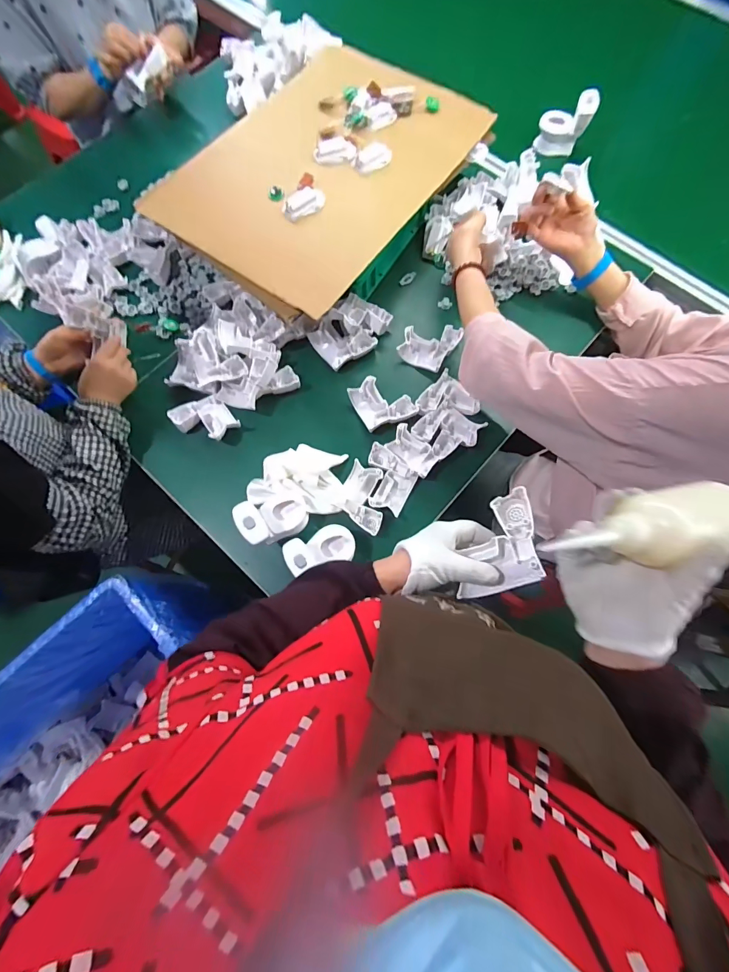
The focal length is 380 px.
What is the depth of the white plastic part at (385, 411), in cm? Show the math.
Endpoints: (367, 376), (397, 423)
Physical size ≈ 10.4 cm
Size in pixels = √((397 - 367)² + (423 - 376)²) = 56 px
Depth = focal length × physical size / size in pixels = 380 × 10.4 / 56 = 70.6 cm
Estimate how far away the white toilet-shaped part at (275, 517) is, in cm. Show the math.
Endpoints: (235, 526), (308, 512)
Physical size ≈ 12.1 cm
Size in pixels = √((308 - 235)² + (526 - 512)²) = 74 px
Depth = focal length × physical size / size in pixels = 380 × 12.1 / 74 = 62.1 cm
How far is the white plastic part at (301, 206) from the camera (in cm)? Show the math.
Endpoints: (282, 211), (324, 195)
Physical size ≈ 8.5 cm
Size in pixels = √((324 - 282)² + (211 - 195)²) = 45 px
Depth = focal length × physical size / size in pixels = 380 × 8.5 / 45 = 71.8 cm
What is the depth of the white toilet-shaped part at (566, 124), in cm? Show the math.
Endpoints: (589, 88), (545, 157)
Physical size ≈ 18.5 cm
Size in pixels = √((589 - 545)² + (157 - 88)²) = 82 px
Depth = focal length × physical size / size in pixels = 380 × 18.5 / 82 = 85.7 cm
